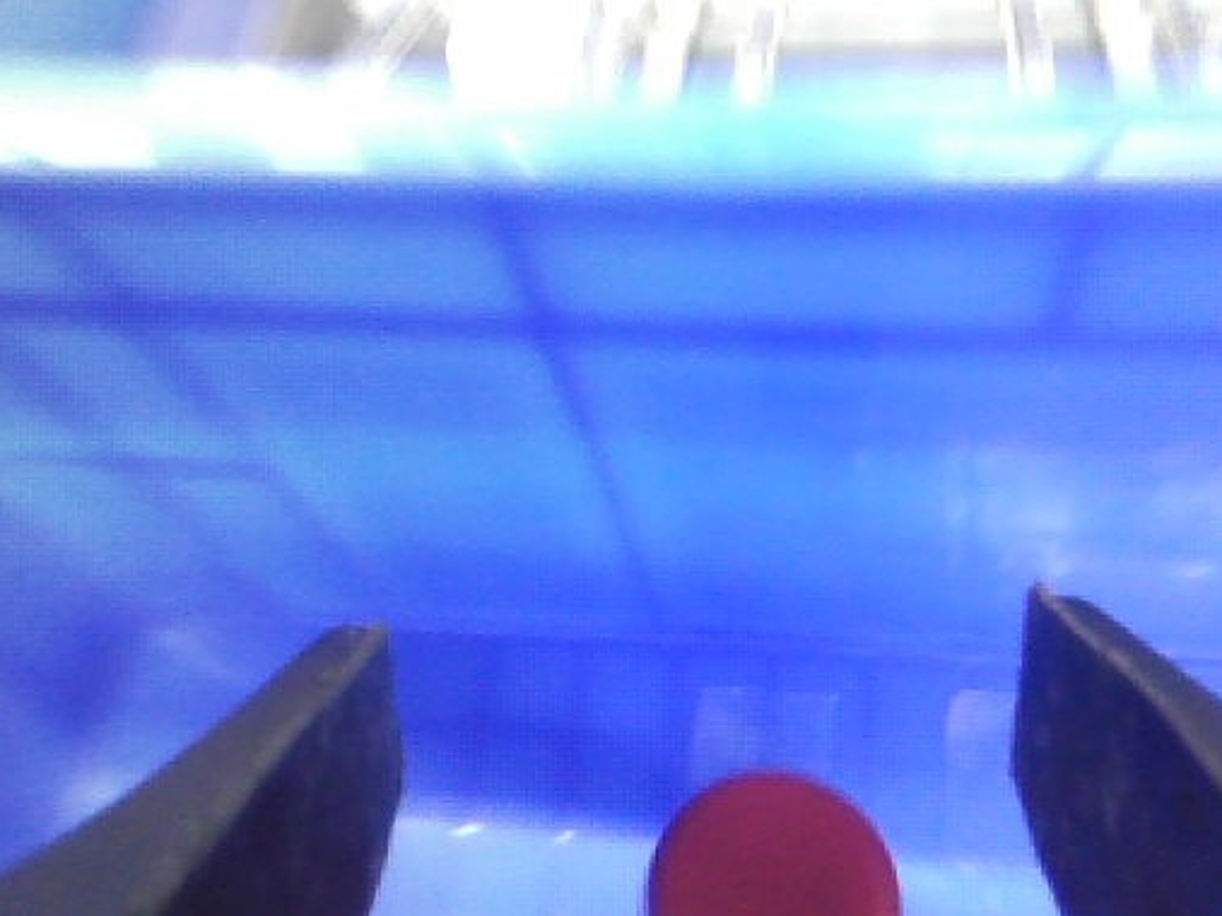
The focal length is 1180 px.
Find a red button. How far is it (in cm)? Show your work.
Location: (772, 885)
Edges: (651, 876), (895, 876)
Apparent size = 895 - 651 = 244 px
Real size: about 3.8 cm
Depth = focal length * real size / apparent size = 1180 * 3.8 / 244 = 18.4 cm
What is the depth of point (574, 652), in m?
0.29
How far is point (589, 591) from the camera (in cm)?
26.8
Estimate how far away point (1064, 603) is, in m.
0.11
